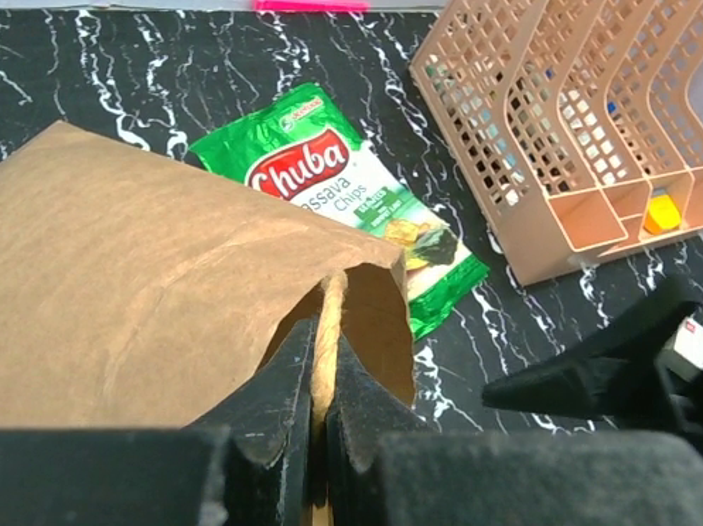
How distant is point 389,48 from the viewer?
2.375ft

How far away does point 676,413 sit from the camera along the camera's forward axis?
0.28 m

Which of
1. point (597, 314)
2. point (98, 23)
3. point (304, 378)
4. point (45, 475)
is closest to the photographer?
point (45, 475)

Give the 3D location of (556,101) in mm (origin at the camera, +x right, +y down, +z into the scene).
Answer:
(230, -182, 633)

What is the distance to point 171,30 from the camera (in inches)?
24.04

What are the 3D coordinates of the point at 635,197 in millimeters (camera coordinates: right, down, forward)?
(329, -76, 653)

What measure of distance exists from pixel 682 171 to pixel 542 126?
177 mm

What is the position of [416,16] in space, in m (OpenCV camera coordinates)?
(0.090, -0.344, 0.775)

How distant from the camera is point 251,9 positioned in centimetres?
66.9

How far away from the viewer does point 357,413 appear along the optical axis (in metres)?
0.09

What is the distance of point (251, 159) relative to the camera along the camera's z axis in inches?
21.15

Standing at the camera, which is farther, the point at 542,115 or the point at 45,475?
the point at 542,115

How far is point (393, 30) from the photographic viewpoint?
0.74 metres

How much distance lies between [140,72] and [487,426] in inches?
19.77

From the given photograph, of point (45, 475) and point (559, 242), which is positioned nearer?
point (45, 475)

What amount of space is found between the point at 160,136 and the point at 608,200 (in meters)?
0.50

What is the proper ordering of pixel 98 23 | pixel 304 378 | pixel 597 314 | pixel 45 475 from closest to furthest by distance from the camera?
pixel 45 475, pixel 304 378, pixel 98 23, pixel 597 314

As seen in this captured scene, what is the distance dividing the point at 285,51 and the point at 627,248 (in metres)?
0.46

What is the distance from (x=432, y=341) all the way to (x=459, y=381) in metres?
0.05

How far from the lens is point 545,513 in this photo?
0.03 metres

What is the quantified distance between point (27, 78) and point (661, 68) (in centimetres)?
77.4

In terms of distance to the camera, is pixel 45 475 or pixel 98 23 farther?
pixel 98 23

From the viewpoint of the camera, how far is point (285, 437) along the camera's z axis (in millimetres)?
75
